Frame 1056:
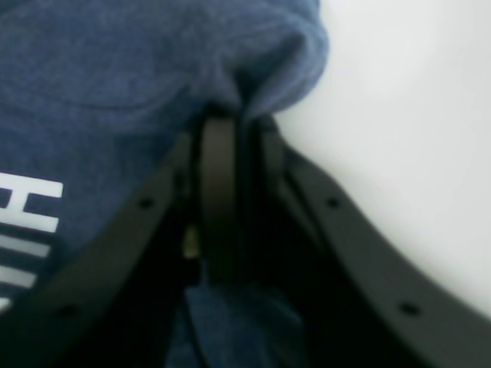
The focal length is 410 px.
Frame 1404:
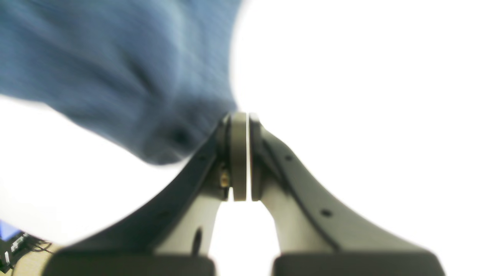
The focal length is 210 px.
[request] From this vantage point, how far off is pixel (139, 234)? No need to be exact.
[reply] 50 mm.
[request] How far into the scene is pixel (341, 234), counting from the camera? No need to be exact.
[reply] 50 mm.
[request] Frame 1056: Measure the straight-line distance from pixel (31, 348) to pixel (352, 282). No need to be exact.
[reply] 46 mm.
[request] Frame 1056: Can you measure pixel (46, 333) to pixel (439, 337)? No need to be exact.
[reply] 52 mm.
